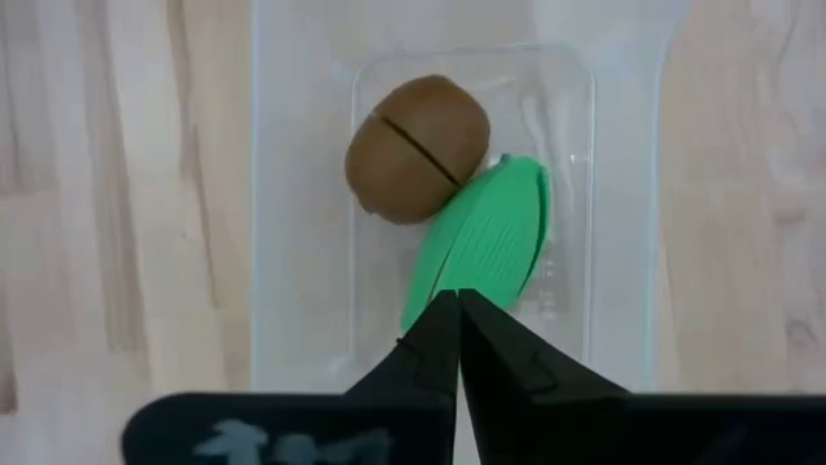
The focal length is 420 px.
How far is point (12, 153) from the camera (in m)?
0.251
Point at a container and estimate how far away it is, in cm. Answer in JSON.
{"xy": [555, 60], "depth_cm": 20.9}
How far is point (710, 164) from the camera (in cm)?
20.0
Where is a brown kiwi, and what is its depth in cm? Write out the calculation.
Position in the image: (417, 149)
Endpoints: (361, 204), (469, 96)
Size in pixels = √((469 - 361)² + (204 - 96)²) = 153 px
Actual size ≈ 6.6 cm
Depth = focal length · actual size / size in pixels = 420 · 6.6 / 153 = 18.1 cm
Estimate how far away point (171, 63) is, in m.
0.236
